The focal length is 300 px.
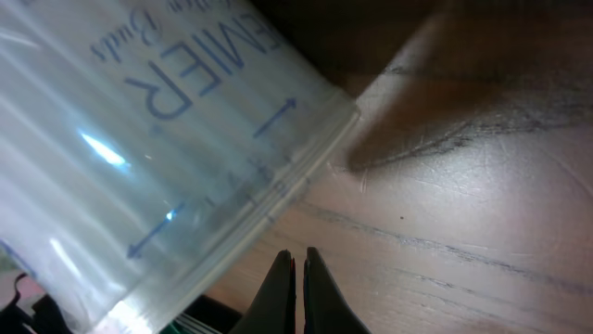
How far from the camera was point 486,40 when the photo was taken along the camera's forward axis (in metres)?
0.065

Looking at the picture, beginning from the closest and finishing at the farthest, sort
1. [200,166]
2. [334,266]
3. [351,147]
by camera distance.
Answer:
[200,166] < [351,147] < [334,266]

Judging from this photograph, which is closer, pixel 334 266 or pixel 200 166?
pixel 200 166

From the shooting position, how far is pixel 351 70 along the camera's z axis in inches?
3.33

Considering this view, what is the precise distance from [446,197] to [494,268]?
0.033 m

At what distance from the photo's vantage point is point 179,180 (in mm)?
66

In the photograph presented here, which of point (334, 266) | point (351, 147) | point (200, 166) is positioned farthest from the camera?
point (334, 266)

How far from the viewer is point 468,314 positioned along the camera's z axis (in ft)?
0.393

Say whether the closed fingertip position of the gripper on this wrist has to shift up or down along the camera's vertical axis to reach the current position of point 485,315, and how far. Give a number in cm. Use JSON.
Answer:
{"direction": "down", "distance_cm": 2.4}

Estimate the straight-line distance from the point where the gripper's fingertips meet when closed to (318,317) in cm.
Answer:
3.9

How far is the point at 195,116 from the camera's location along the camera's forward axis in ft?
0.224

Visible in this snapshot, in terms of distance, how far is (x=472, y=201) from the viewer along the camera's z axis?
9.0cm

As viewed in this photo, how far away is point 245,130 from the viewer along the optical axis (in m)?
0.069

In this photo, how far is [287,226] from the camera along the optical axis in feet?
0.479

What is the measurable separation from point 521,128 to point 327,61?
2.05 inches

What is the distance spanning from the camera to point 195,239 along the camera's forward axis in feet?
0.213

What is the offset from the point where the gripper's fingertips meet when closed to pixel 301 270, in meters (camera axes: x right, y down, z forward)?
(0.005, 0.022, 0.069)

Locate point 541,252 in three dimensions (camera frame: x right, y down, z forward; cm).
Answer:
(7.4, 2.6, 8.9)

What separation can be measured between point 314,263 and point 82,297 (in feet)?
0.174

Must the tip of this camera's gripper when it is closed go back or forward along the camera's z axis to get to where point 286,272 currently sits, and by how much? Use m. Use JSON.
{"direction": "back", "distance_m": 0.019}

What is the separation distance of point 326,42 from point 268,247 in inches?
4.65

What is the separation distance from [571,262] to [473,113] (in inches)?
2.15

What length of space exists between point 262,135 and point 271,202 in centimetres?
1.6

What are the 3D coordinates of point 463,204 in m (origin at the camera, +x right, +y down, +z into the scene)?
(0.052, 0.012, 0.092)

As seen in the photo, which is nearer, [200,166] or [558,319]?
[200,166]

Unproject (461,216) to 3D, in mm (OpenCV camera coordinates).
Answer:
(53, 16, 95)
